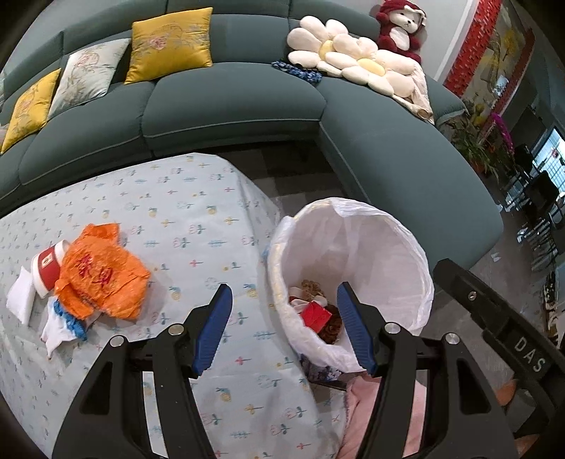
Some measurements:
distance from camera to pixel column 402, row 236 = 12.7 in.
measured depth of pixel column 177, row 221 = 11.5 in.
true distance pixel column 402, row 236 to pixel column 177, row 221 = 14.0 in.
